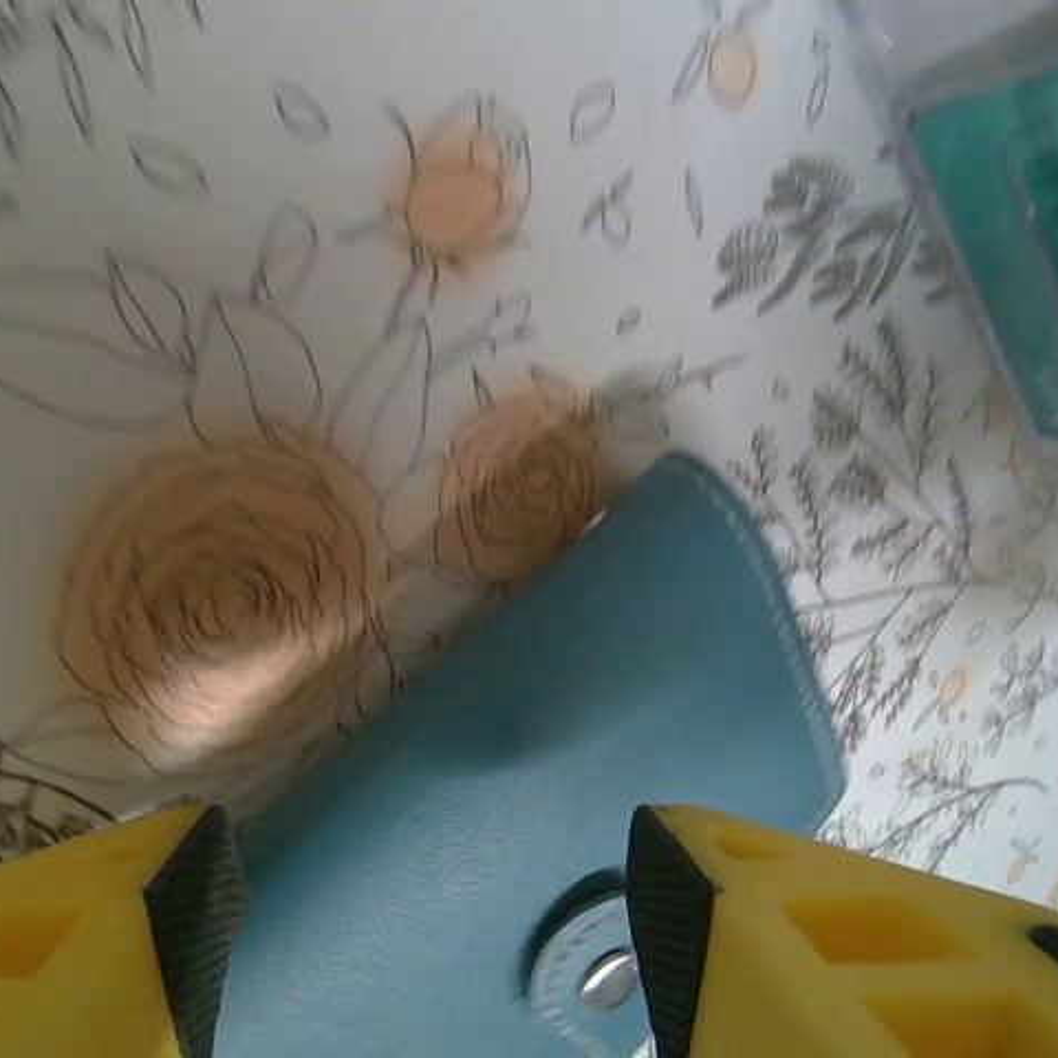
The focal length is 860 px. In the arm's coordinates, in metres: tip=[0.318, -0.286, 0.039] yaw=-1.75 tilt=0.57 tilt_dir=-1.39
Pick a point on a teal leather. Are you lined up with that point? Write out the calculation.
Teal leather: pixel (585, 726)
Spot straight below the gripper: (405, 818)
Gap right in the picture ≈ 0.025 m
Gap up in the picture ≈ 0.006 m
Picture right, in the arm's axes = (cos(yaw), sin(yaw)) = (cos(-1.75), sin(-1.75)) = (-0.178, -0.984)
Picture up, in the arm's axes = (-sin(yaw), cos(yaw)) = (0.984, -0.178)
Move = gap right × picture right + gap up × picture up = 0.025 × (-0.178, -0.984) + 0.006 × (0.984, -0.178) = (0.001, -0.026) m
Goal = tip + move = (0.318, -0.286) + (0.001, -0.026) = (0.319, -0.312) m
Distance to move = √(0.001² + (-0.026)²) = 0.026 m
Lined up (within 0.02 m)? 0.026 ≥ 0.02, so no
